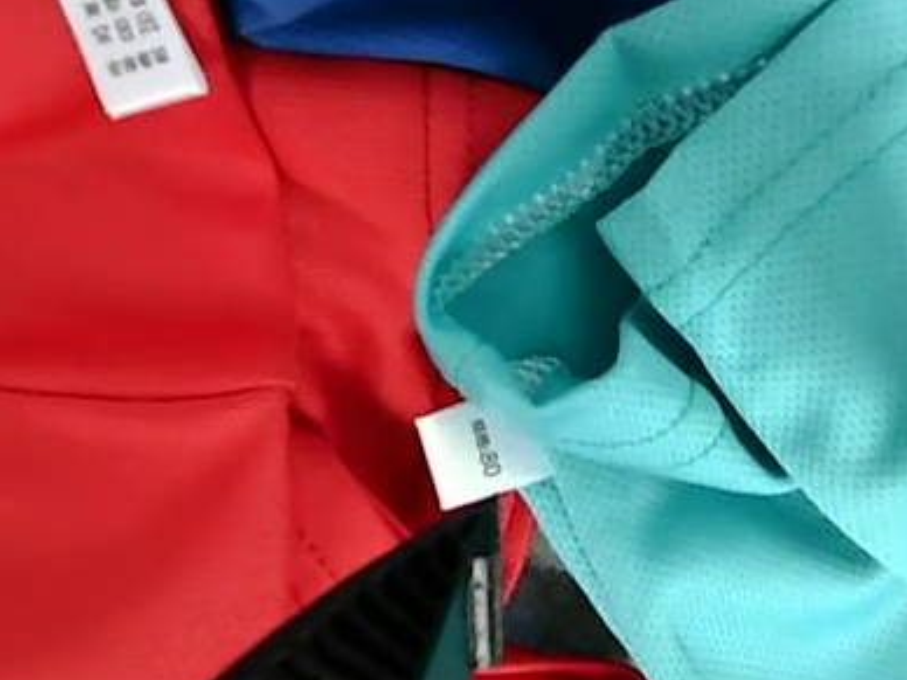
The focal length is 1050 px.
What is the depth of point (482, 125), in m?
0.140
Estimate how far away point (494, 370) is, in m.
0.138
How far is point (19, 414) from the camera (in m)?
0.135
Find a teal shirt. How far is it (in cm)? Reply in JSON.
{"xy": [896, 244], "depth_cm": 13.2}
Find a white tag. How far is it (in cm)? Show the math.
Location: (132, 45)
Endpoints: (81, 49), (169, 12)
Apparent span = √((169 - 81)² + (49 - 12)²) = 95 px
Actual span ≈ 1.2 cm
Depth = focal length · actual span / apparent span = 1050 · 1.2 / 95 = 13.3 cm
